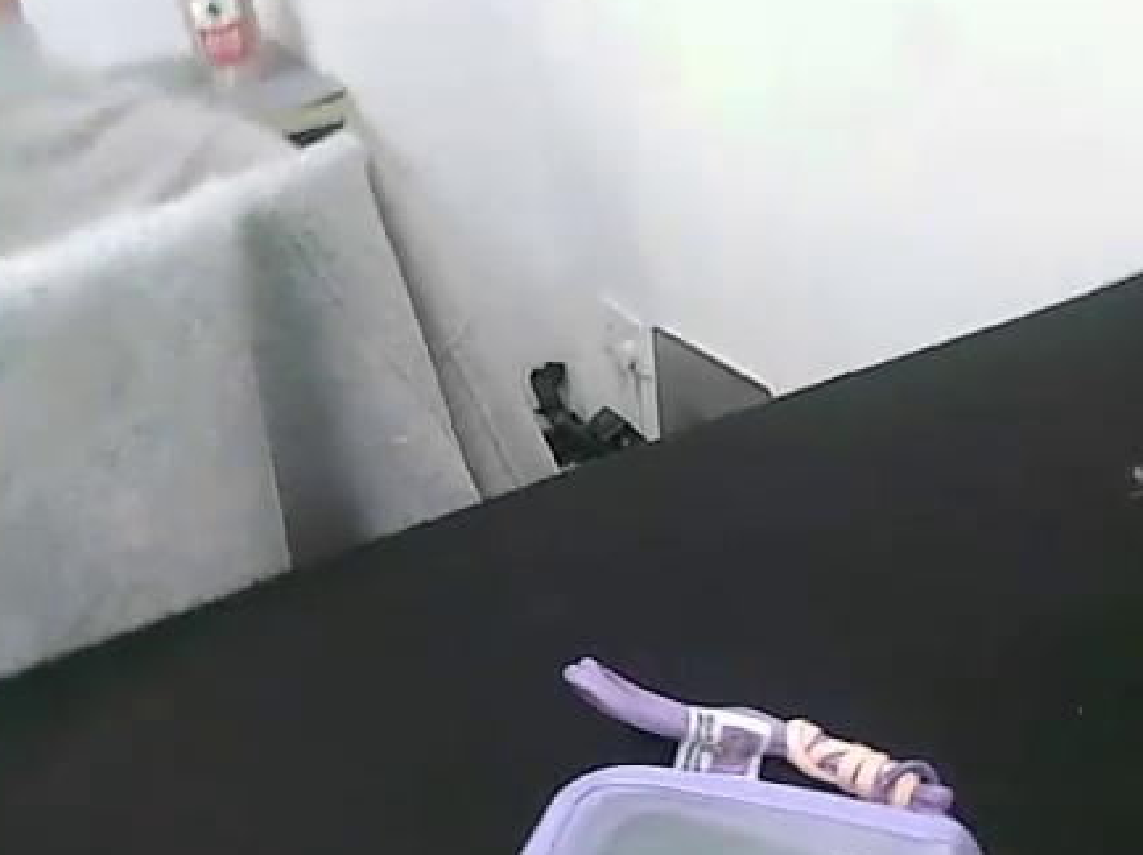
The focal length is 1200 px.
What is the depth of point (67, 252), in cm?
61.1
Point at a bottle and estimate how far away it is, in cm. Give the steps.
Position in the image: (220, 11)
Edges: (189, 24), (255, 7)
Size in pixels = √((255 − 189)² + (24 − 7)²) = 68 px
Physical size ≈ 9.2 cm
Depth = focal length × physical size / size in pixels = 1200 × 9.2 / 68 = 162.4 cm
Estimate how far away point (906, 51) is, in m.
1.120
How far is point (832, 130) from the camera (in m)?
1.263
